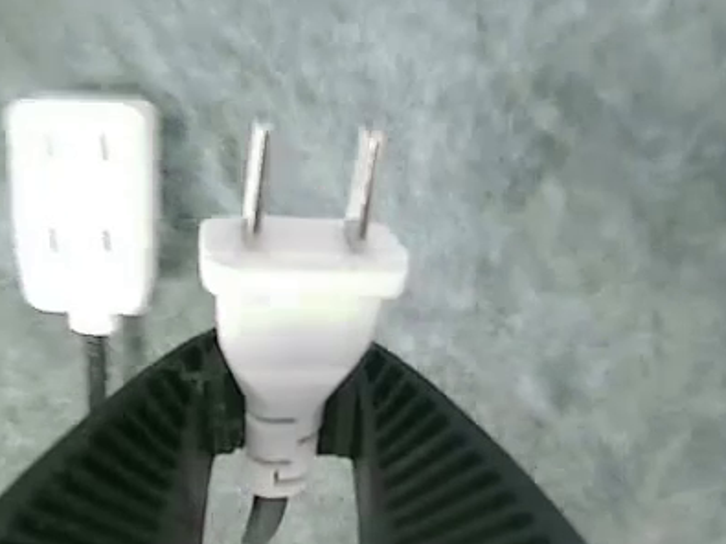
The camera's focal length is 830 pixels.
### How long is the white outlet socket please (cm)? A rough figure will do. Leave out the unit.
6

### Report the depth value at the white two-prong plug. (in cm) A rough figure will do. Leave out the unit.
11

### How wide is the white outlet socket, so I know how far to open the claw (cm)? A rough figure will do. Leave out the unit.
3

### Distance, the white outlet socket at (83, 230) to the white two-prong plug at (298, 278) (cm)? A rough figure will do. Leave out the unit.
10

